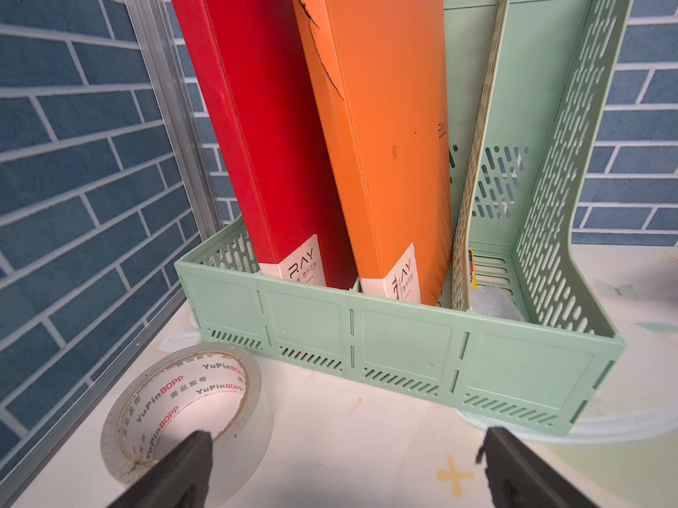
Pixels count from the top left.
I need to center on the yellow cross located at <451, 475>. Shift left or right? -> Right, I think.
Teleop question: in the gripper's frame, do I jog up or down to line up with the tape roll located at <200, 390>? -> In the gripper frame, the vertical direction toward the tape roll located at <200, 390> is down.
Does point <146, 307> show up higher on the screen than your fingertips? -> Yes.
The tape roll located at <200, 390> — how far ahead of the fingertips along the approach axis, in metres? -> Looks like 0.098 m.
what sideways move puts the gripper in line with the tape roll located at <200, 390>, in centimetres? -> Should be 12.0 cm left.
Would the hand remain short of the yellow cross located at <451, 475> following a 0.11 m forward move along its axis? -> No.
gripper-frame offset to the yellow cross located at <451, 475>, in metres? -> Go 0.065 m right, 0.108 m down and 0.044 m forward.
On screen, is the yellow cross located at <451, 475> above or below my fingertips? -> In the image, the yellow cross located at <451, 475> is below the fingertips.
